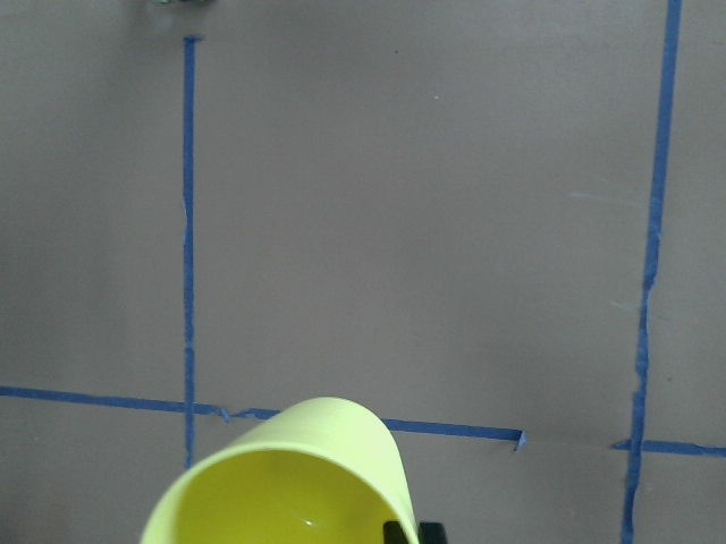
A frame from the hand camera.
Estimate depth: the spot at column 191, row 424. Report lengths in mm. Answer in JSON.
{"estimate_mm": 498}
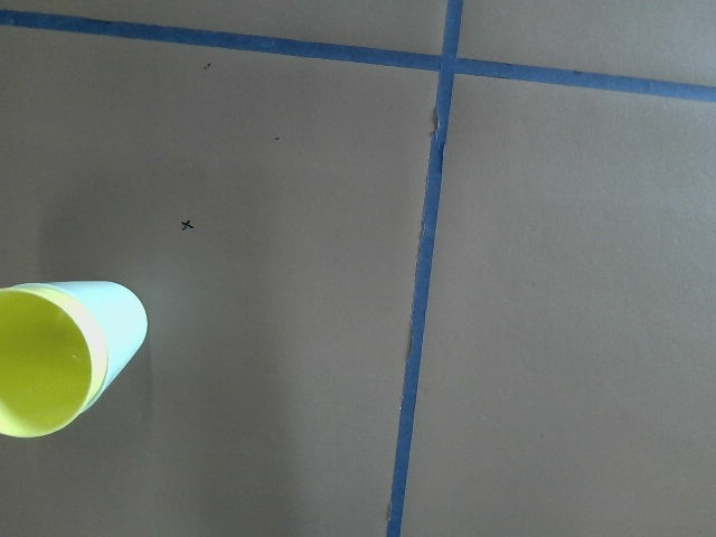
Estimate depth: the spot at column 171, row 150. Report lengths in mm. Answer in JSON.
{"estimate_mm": 346}
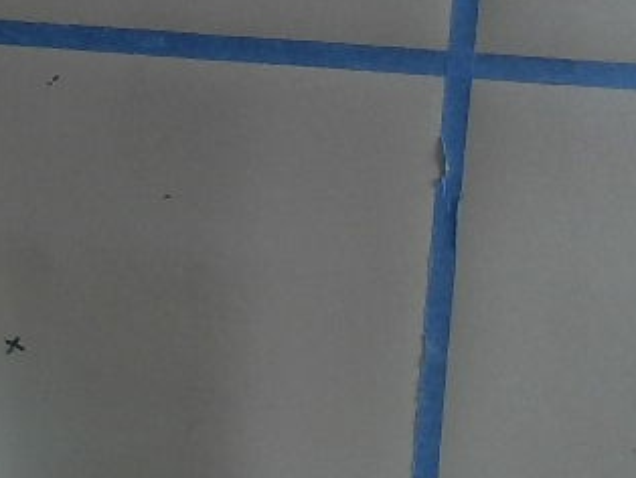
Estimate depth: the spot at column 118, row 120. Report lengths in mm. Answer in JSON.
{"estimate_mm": 365}
